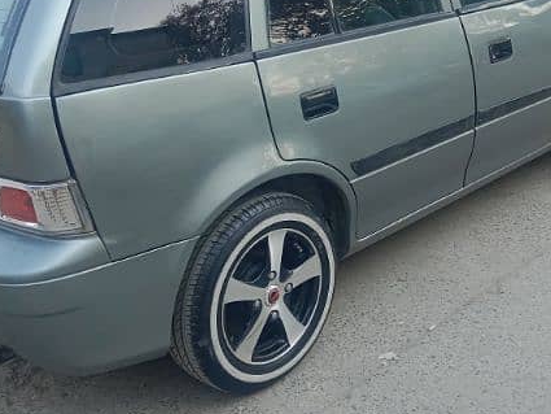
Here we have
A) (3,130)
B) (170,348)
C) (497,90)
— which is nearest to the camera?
(3,130)

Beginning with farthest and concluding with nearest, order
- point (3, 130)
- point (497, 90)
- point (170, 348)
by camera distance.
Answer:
1. point (497, 90)
2. point (170, 348)
3. point (3, 130)

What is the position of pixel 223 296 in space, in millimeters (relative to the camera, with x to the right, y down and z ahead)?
(-171, 298, 2704)

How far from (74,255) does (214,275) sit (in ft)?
1.60

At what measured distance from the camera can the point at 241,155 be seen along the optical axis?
261cm

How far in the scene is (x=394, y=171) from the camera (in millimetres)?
3196

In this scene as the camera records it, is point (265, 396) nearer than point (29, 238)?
No

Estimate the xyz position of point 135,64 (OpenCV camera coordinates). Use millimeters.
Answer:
(-419, -429, 2405)

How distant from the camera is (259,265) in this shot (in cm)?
285

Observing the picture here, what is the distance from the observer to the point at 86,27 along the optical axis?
2.33 meters

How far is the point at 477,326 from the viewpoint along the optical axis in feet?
10.5

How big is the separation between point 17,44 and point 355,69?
1231 millimetres

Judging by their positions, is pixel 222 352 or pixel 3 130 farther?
pixel 222 352

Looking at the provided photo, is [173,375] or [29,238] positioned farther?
[173,375]

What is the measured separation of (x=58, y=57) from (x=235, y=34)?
63 centimetres

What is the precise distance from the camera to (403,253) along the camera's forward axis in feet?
12.6

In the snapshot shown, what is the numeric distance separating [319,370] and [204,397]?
17.3 inches

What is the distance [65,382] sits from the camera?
308cm

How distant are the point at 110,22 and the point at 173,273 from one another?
792 millimetres

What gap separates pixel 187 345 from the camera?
2.69 metres

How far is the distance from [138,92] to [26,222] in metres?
0.49

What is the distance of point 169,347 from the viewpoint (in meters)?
2.67

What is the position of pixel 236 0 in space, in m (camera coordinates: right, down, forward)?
(-0.13, -0.69, 2.66)
